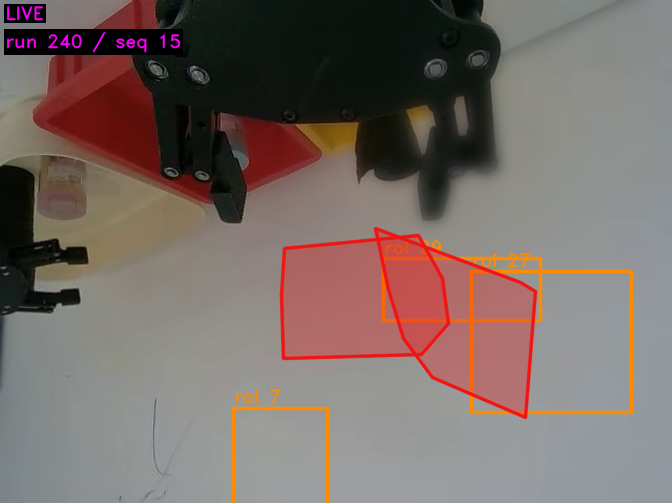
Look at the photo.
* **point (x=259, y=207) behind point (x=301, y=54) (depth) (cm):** 52.2
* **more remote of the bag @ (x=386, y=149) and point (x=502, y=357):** point (x=502, y=357)
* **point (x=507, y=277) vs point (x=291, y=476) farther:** point (x=291, y=476)
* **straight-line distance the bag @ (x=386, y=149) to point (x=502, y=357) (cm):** 25.1
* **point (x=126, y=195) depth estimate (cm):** 63.1
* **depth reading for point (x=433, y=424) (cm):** 45.2
